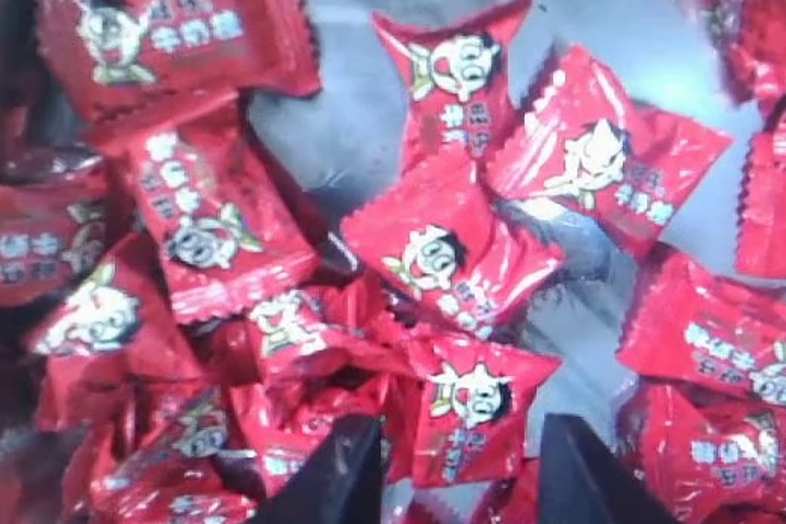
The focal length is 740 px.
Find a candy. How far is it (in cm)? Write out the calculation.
Position in the image: (625, 163)
Edges: (527, 113), (679, 205)
Span in the image = √((679 − 527)² + (205 − 113)²) = 178 px
Real span ≈ 3.4 cm
Depth = focal length × real span / span in the image = 740 × 3.4 / 178 = 14.1 cm
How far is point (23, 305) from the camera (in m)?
0.126
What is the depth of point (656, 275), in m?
0.154
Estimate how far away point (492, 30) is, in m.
0.127
